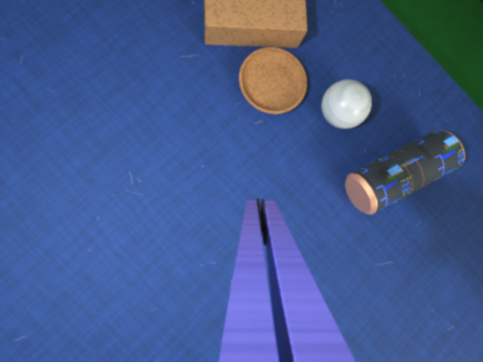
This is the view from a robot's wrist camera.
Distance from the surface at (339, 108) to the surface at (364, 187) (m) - 0.093 metres
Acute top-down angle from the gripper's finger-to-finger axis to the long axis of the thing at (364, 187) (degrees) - 27°
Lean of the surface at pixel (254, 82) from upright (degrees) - 90°
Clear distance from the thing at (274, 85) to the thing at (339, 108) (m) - 0.022 metres
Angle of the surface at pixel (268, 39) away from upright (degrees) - 0°
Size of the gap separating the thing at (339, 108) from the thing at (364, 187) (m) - 0.047 metres
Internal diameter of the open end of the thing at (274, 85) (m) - 0.078 metres
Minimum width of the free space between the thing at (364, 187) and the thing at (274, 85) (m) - 0.103 metres
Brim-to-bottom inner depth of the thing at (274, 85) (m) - 0.011 metres
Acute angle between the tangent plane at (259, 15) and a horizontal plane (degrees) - 0°
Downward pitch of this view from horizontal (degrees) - 80°
